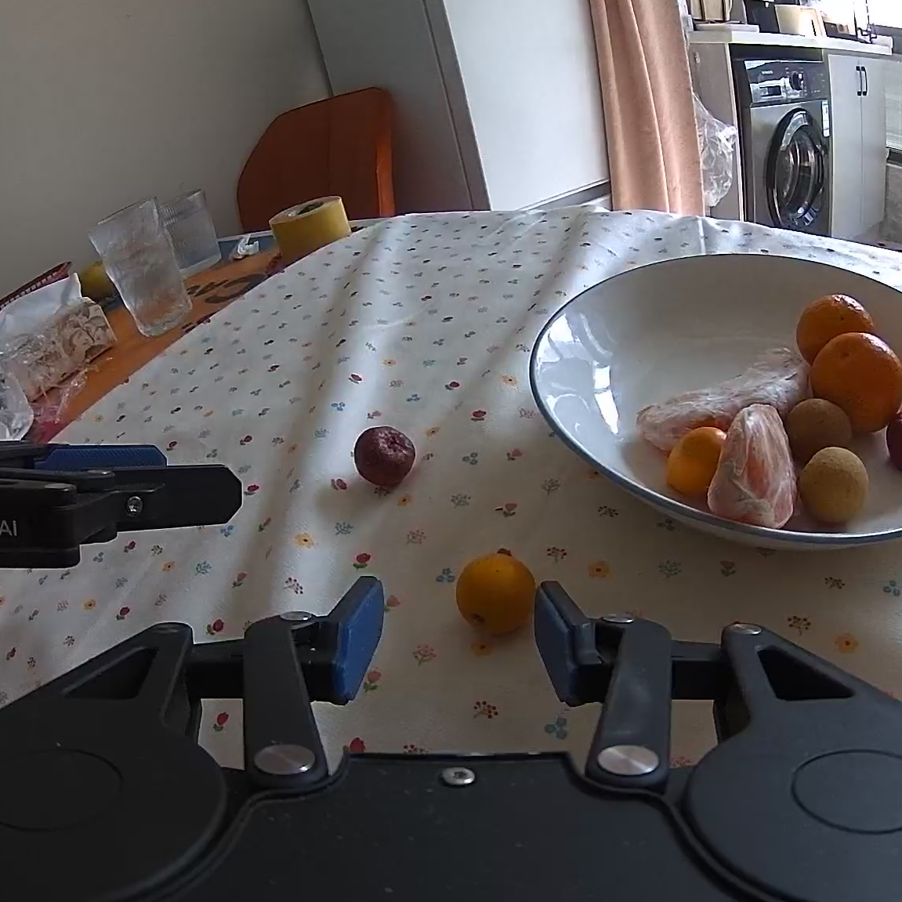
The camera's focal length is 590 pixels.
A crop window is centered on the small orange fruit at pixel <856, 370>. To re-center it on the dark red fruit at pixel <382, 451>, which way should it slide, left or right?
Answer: left
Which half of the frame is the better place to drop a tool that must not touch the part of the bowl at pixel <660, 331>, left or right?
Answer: left
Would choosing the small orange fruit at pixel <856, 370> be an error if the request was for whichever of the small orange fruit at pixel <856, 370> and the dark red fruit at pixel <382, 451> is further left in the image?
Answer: yes
